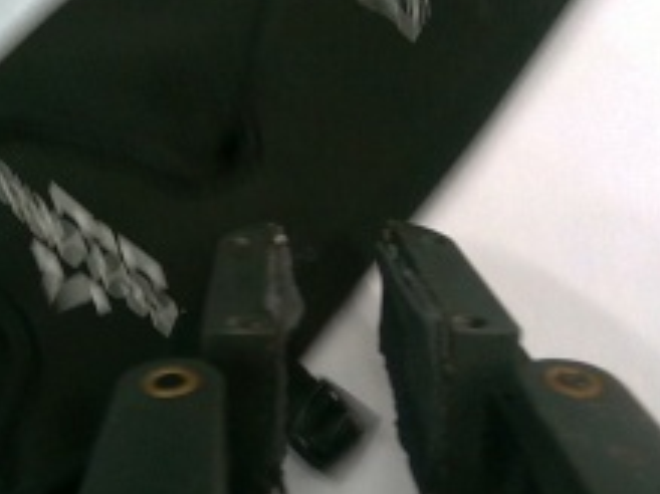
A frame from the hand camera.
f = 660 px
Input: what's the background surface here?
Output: It's a plain, smooth white surface.
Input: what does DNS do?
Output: Translates domain names to IP addresses
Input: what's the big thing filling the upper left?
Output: Black fabric item with silvery-grey patterned print
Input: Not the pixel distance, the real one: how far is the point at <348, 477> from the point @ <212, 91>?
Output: approx. 7.4cm
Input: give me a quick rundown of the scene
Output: The gripper's two dark fingers come in from the bottom, open, over a pale surface. A large dark cloth-like item with a shiny grey geometric pattern covers much of the view. A small glossy dark piece is visible low down between the fingers, and the image is a bit blurry.
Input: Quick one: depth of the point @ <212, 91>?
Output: approx. 12.4cm
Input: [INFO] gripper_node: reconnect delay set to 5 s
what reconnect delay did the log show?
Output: 5 s
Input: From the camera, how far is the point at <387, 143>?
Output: approx. 11.8cm
